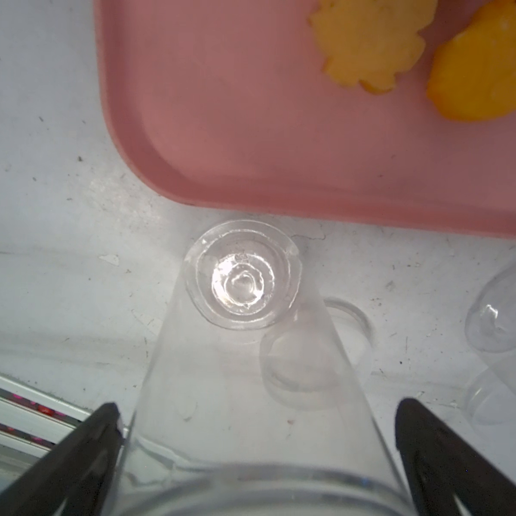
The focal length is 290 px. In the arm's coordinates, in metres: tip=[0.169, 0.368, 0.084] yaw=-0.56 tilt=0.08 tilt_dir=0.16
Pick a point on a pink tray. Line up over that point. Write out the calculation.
Pink tray: pixel (251, 147)
Spot straight below the gripper: (252, 304)
Gap right in the picture ≈ -0.001 m
Gap up in the picture ≈ 0.073 m
Picture right, in the arm's axes = (cos(yaw), sin(yaw)) = (cos(-0.56), sin(-0.56)) = (0.847, -0.531)
Picture up, in the arm's axes = (-sin(yaw), cos(yaw)) = (0.531, 0.847)
Move = gap right × picture right + gap up × picture up = -0.001 × (0.847, -0.531) + 0.073 × (0.531, 0.847) = (0.038, 0.062) m
Goal = tip + move = (0.169, 0.368) + (0.038, 0.062) = (0.207, 0.430) m
Distance to move = √(0.038² + 0.062²) = 0.073 m
Lined up before the move (within 0.02 m)? 0.073 ≥ 0.02, so no
